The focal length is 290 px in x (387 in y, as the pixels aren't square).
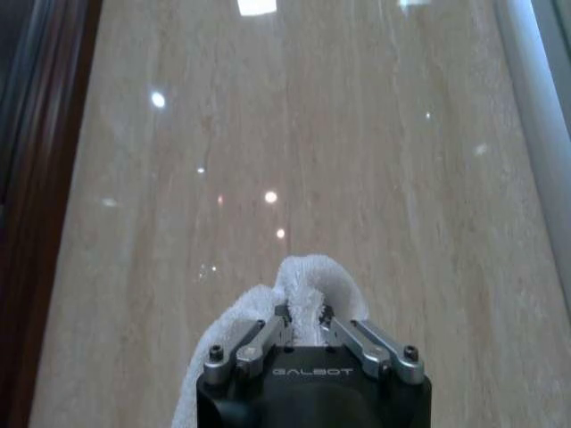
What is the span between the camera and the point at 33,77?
12.53 inches

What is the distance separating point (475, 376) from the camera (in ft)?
0.853

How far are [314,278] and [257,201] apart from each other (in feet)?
0.417

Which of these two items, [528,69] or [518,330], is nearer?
[518,330]

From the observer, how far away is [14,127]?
30.4cm

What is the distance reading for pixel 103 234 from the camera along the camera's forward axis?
1.017 feet

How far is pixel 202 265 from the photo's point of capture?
0.977 ft

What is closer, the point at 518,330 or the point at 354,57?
the point at 518,330

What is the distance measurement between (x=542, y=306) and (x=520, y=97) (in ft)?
0.560

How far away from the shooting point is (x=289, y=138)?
12.89 inches

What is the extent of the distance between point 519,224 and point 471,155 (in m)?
0.069

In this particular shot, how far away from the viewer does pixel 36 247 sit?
0.289 metres

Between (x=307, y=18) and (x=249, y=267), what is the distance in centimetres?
24.8

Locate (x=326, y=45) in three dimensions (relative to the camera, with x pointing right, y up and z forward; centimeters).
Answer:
(4.5, 16.1, 35.6)

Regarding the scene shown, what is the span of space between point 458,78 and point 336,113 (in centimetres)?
14.5

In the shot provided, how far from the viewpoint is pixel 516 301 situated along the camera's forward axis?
0.273 m

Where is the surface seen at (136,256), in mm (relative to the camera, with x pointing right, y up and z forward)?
(-161, -29, 303)

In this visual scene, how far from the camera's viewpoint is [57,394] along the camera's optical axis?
0.899 feet

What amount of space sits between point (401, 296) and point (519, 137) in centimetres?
19.0

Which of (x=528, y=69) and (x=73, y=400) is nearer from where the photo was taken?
(x=73, y=400)

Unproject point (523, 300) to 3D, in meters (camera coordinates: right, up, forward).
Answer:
(0.222, -0.057, 0.273)
